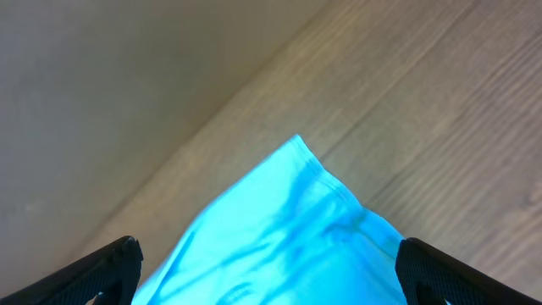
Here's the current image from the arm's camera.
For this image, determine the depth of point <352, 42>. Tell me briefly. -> Relative to the camera, point <352, 42> sits at a depth of 420 mm.
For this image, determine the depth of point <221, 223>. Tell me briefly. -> Relative to the camera, point <221, 223> sits at a depth of 391 mm.
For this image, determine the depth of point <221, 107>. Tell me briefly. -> Relative to the camera, point <221, 107> sits at a depth of 437 mm.
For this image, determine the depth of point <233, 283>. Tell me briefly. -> Relative to the camera, point <233, 283> sits at a depth of 365 mm.
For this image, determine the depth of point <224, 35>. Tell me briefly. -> Relative to the camera, point <224, 35> sits at a depth of 337 mm.
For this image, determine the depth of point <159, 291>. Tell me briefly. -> Relative to the camera, point <159, 291> sits at a depth of 385 mm.
